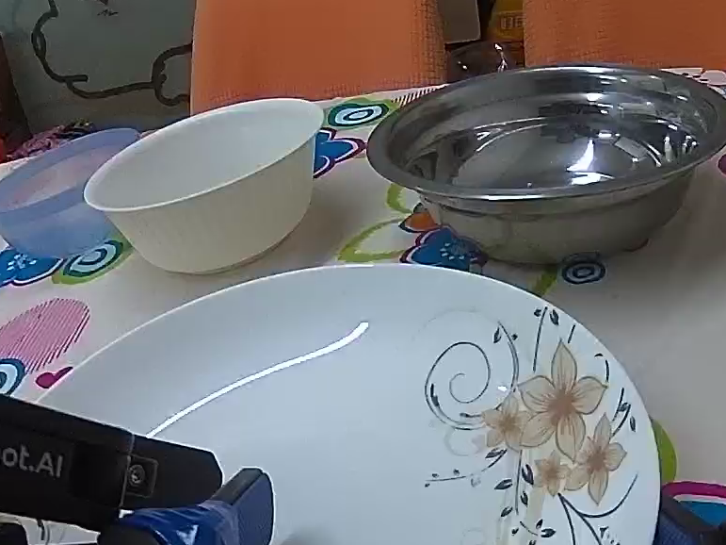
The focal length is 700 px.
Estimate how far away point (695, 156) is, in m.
0.22
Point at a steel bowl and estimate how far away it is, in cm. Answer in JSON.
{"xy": [547, 158], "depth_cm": 29.7}
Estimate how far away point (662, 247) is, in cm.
26.1
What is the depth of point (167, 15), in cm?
138.8
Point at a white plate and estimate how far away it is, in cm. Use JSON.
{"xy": [337, 412], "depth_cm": 18.4}
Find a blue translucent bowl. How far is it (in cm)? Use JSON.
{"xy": [44, 206], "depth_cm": 29.9}
